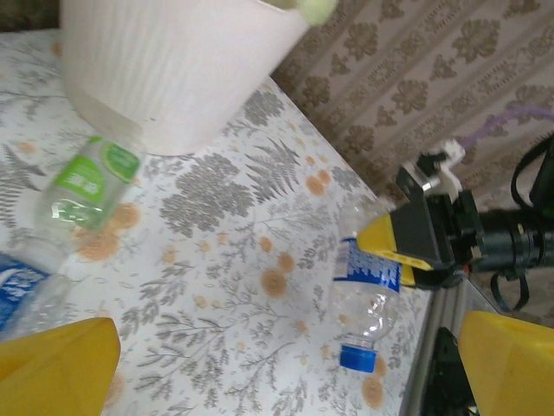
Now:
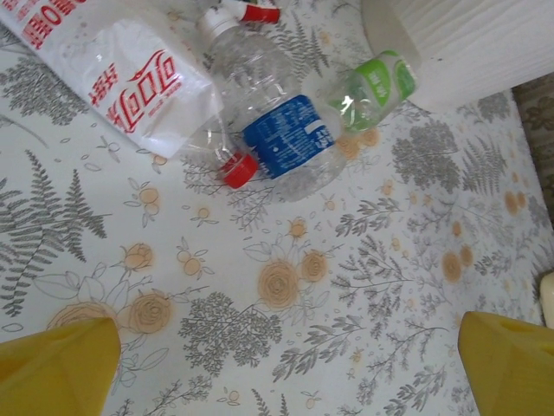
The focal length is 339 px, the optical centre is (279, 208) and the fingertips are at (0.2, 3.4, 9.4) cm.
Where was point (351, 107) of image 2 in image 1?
[68, 216]
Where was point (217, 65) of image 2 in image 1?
out of view
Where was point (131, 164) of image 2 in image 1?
out of view
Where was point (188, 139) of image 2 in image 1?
out of view
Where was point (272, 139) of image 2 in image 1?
out of view
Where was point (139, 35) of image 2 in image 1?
out of view
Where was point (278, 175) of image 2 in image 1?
out of view
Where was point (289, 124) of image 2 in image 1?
out of view
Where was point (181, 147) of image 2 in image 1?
out of view
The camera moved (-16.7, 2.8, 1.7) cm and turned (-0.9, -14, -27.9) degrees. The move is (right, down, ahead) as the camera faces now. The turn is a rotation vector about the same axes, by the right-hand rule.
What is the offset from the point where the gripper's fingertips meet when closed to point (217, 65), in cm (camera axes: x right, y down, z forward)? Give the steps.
Same point in image 1: out of view, so can't triangulate
Depth by eye ≈ 26.1 cm
Right of the camera = (x - centre x) * depth / focal length = (217 - 279) * 26.1 / 339 = -4.8 cm
Down from the camera = (y - centre y) * depth / focal length = (65 - 208) * 26.1 / 339 = -11.0 cm
From the fingertips = (right, down, depth) - fingertips = (-4.8, -11.0, 26.1) - (0.2, 3.4, 9.4) = (-5.0, -14.4, 16.7) cm
Between the fingers? no
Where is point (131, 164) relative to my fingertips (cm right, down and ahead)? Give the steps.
Same point in image 1: out of view, so can't triangulate
Depth by eye ≈ 24.4 cm
Right of the camera ≈ -10.8 cm
Down from the camera ≈ -3.2 cm
From the fingertips = (right, down, depth) - fingertips = (-10.8, -3.2, 24.4) - (0.2, 3.4, 9.4) = (-11.0, -6.6, 15.0) cm
Between the fingers? no
